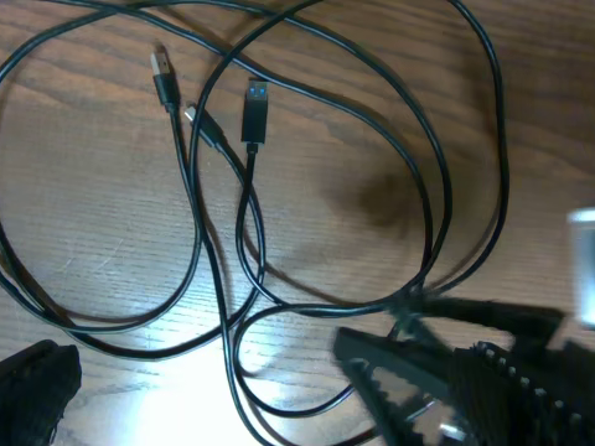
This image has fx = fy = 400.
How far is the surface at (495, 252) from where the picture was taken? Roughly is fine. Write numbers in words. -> thirty-one centimetres
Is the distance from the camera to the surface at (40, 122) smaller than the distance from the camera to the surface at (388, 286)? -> yes
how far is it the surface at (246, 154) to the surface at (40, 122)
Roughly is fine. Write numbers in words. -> thirteen centimetres
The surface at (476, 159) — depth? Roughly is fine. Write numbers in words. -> twenty-nine centimetres
